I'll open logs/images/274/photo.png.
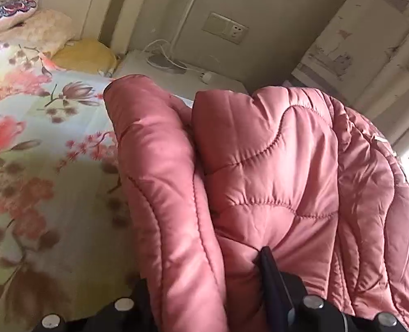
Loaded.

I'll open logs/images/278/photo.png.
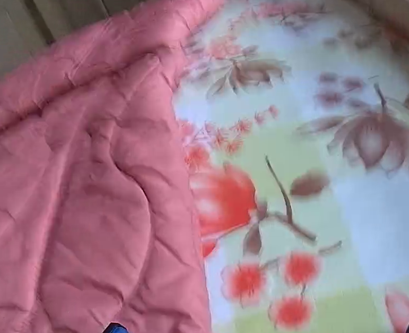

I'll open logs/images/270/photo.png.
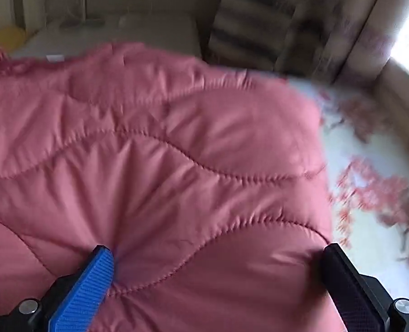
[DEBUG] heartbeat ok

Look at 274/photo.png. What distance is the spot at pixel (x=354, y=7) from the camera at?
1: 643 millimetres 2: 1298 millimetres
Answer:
1
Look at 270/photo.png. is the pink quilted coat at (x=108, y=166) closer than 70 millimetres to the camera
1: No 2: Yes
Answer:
1
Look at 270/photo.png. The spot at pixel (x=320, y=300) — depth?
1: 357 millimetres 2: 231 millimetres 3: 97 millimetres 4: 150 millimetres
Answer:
3
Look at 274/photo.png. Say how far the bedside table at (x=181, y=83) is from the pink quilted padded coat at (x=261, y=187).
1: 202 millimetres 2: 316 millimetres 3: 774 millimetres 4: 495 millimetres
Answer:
3
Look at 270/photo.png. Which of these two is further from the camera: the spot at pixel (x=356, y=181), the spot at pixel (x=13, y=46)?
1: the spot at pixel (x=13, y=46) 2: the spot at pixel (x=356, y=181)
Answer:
1
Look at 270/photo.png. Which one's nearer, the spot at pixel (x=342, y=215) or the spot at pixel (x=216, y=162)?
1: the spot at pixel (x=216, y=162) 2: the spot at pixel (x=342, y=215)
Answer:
1
